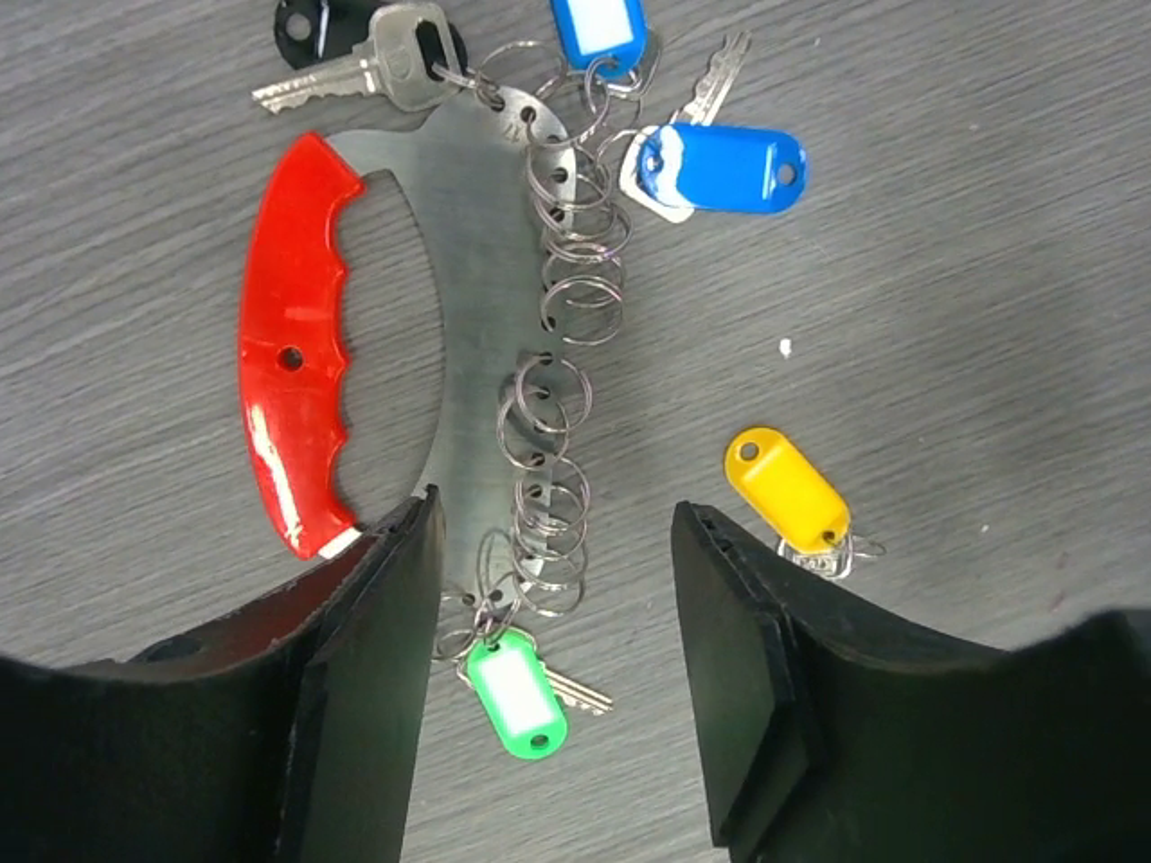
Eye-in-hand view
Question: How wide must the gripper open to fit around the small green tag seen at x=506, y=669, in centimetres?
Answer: 2.2

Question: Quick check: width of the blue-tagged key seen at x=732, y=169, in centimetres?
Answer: 2.2

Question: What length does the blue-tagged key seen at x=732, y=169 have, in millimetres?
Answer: 49

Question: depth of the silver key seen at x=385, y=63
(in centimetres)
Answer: 18.0

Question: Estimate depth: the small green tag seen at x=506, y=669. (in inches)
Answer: 8.8

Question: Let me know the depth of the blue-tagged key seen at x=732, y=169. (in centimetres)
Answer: 19.4

